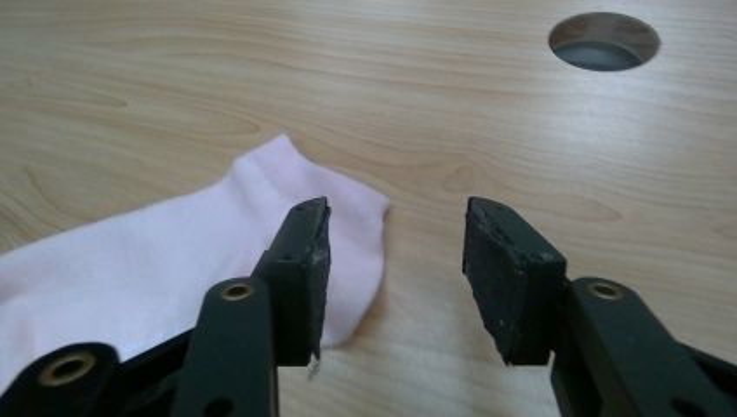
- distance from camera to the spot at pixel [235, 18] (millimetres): 264
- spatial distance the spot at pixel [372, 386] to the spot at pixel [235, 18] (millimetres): 257
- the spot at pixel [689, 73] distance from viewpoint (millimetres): 168
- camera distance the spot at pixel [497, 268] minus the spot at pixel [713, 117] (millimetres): -72
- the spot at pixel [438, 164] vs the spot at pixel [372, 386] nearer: spot at pixel [372, 386]
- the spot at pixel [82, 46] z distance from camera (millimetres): 279
